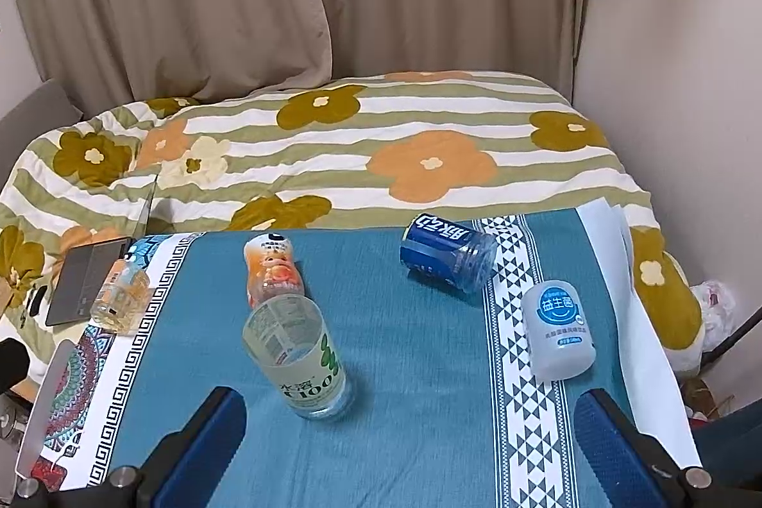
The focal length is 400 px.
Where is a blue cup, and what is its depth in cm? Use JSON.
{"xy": [448, 251], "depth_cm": 38.3}
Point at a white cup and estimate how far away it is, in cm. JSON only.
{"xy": [556, 330], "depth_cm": 31.4}
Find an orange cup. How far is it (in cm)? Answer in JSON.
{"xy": [271, 269], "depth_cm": 37.9}
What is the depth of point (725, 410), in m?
0.61
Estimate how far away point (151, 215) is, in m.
0.85
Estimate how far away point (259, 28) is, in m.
1.12
